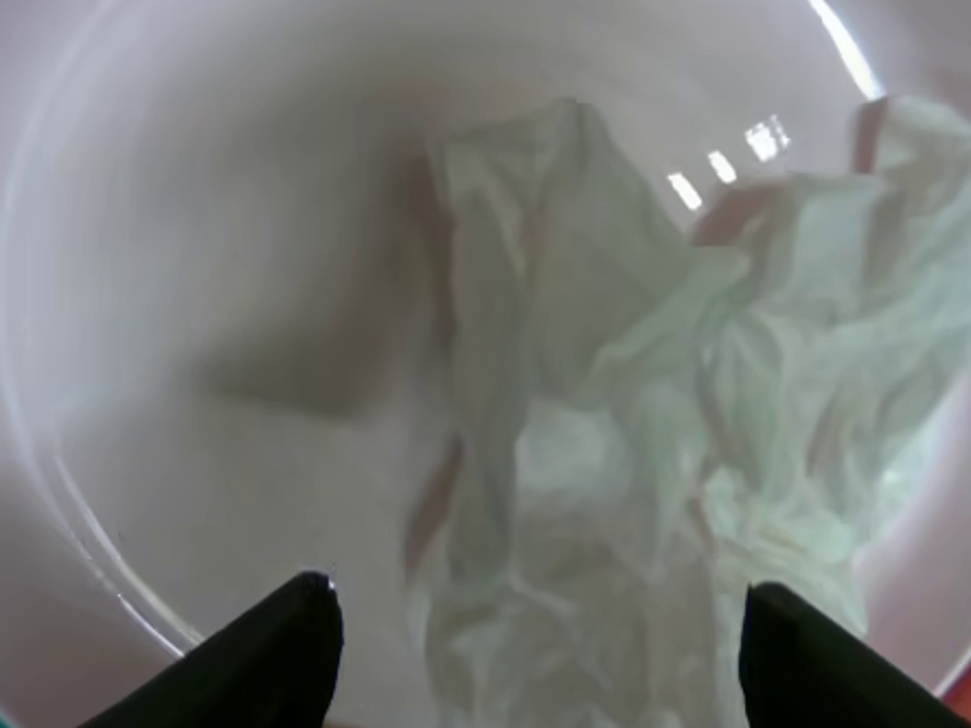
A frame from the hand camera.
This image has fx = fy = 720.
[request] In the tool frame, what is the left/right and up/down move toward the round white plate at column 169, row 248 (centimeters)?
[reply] Left: 6.1 cm / up: 3.7 cm
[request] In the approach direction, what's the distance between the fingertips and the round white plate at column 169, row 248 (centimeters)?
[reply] 4.1 cm
